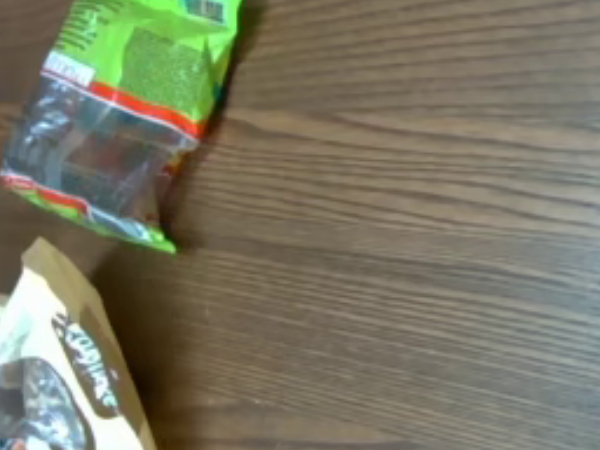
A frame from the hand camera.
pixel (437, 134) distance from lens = 380 mm
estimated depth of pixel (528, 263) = 350 mm
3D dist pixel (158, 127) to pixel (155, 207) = 47 mm
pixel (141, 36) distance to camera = 460 mm
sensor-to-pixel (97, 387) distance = 432 mm
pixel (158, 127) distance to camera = 455 mm
